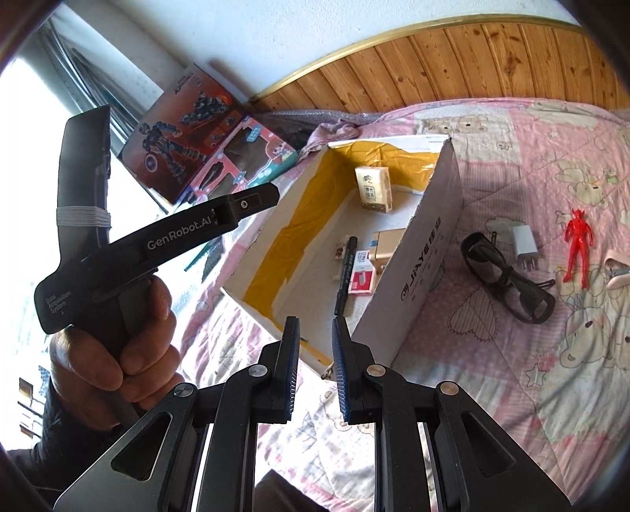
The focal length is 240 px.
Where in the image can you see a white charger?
(526,246)

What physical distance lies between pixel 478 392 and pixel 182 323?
649mm

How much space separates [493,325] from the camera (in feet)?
0.690

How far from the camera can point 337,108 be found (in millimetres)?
635

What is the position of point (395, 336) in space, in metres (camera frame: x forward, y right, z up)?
(0.242, 0.091, -0.081)

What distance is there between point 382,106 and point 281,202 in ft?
1.499

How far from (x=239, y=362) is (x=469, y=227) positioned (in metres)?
0.439

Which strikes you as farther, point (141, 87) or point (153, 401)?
point (141, 87)

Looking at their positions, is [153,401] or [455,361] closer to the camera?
[153,401]

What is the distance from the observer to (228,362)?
1.364 feet

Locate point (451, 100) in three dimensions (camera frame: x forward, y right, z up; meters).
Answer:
(0.423, 0.341, 0.392)

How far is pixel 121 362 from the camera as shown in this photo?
0.347 ft

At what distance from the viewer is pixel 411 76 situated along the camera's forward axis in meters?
0.432

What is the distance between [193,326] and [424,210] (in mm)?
561

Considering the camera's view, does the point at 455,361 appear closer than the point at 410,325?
Yes

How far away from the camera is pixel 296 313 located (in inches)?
15.43

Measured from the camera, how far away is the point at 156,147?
0.668 metres

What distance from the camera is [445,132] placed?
414 mm
